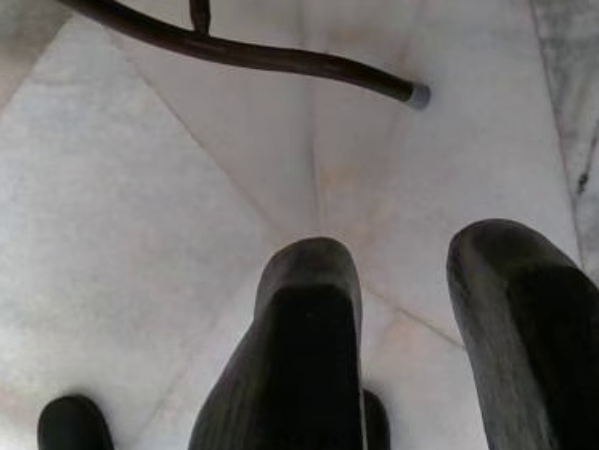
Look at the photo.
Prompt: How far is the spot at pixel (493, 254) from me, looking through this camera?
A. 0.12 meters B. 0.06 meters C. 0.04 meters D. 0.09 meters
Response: D

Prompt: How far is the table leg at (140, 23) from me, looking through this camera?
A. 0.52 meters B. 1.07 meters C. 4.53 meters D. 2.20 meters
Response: A

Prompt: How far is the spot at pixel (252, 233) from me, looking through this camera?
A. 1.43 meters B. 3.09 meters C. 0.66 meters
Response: C

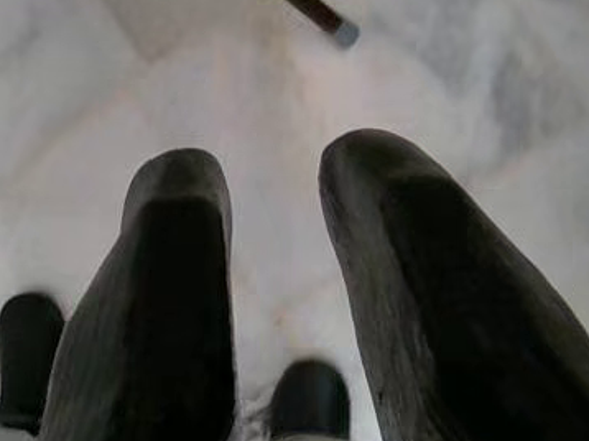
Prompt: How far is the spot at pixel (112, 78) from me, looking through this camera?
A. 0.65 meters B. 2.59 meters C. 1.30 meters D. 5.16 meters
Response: A

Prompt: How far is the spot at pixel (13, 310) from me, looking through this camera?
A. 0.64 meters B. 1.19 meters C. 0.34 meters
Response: A

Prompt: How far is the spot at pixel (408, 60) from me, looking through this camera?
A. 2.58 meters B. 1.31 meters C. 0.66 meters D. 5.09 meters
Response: C

